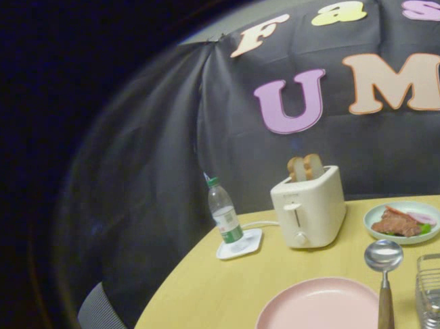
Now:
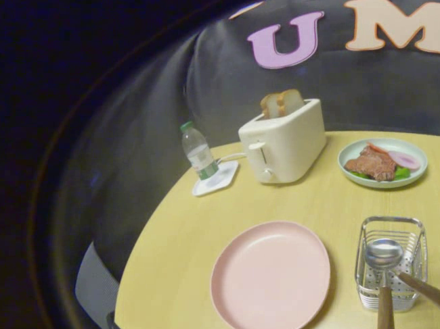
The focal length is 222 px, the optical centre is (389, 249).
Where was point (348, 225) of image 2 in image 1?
[389, 276]
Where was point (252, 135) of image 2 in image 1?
[286, 196]
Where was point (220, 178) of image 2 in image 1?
[245, 244]
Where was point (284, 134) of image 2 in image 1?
[317, 196]
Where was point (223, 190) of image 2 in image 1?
[251, 255]
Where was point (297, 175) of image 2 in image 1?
[329, 239]
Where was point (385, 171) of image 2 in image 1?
[412, 227]
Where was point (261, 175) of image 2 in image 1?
[294, 239]
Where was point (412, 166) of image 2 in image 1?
[430, 222]
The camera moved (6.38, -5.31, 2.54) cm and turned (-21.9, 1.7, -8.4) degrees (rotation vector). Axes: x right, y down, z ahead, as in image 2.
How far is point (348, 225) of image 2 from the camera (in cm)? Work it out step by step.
Same point in image 1: (389, 276)
Lens distortion: too large to triangulate
Depth ≈ 38.9 cm
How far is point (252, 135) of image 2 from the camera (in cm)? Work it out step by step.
Same point in image 1: (286, 196)
Lens distortion: too large to triangulate
Depth ≈ 30.9 cm
